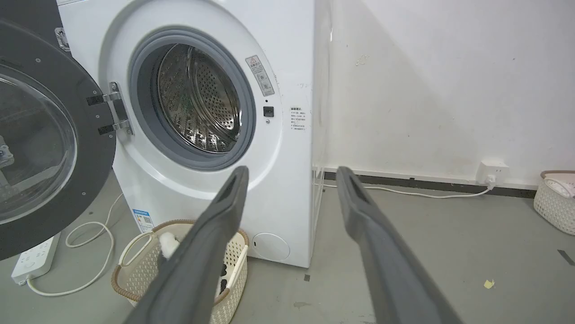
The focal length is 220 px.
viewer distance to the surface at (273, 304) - 573 millimetres
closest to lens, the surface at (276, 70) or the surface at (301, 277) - The surface at (276, 70)
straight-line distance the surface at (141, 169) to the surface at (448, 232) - 1021 millimetres
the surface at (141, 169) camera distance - 626 millimetres
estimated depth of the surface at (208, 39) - 440 millimetres
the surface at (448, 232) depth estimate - 758 millimetres
